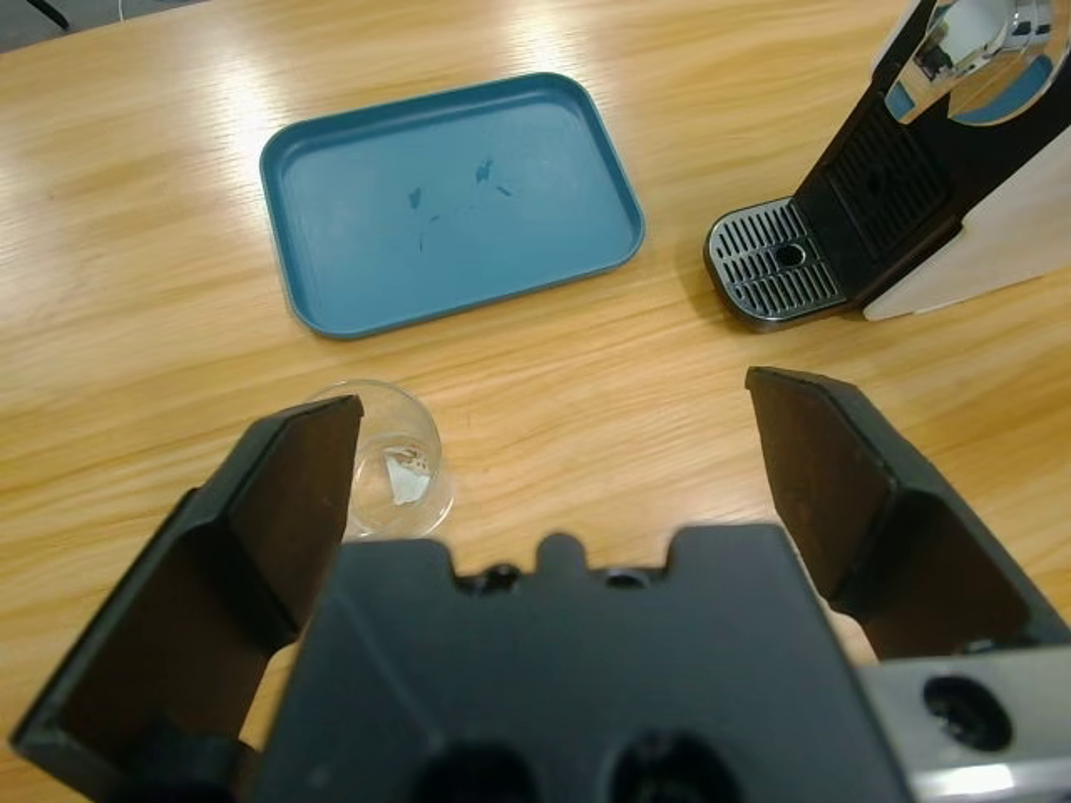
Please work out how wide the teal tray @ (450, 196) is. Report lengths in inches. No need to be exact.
9 in
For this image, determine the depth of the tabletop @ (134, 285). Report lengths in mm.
318 mm
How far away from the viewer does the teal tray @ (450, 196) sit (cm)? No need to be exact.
35 cm
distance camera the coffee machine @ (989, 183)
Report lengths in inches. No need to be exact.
9 in
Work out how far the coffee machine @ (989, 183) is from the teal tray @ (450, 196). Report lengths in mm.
300 mm
